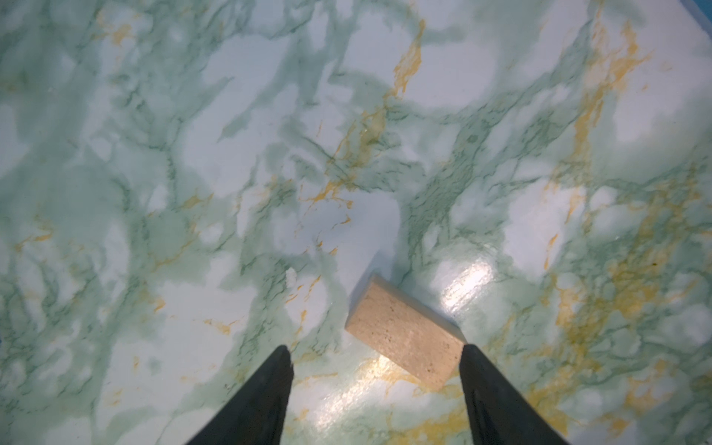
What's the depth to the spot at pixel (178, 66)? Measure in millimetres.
140mm.
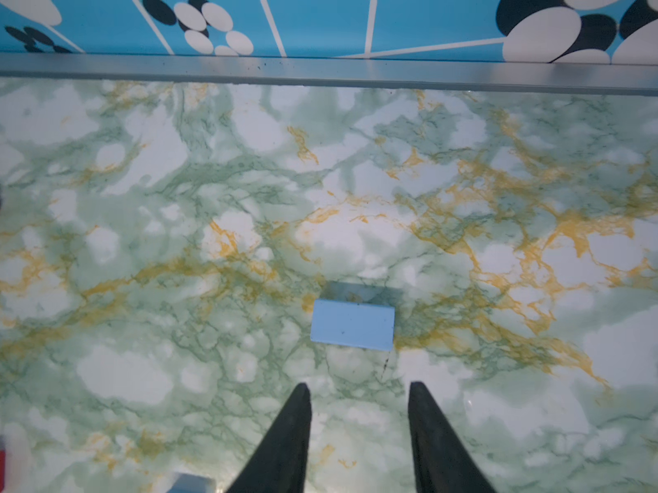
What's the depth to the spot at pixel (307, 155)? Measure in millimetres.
240mm.
